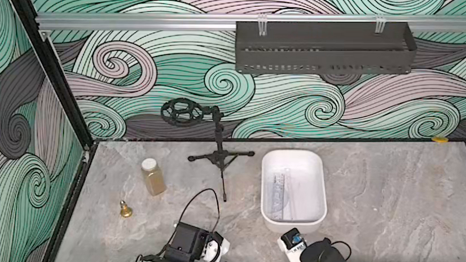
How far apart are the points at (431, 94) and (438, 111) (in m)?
0.078
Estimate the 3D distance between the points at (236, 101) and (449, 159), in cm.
64.5
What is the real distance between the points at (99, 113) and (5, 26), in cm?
34.5
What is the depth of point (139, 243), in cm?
101.0
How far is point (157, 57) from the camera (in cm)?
106.6
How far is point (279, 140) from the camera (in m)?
1.250
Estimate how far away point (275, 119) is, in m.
1.214
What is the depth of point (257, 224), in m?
1.047
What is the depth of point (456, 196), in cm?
110.9
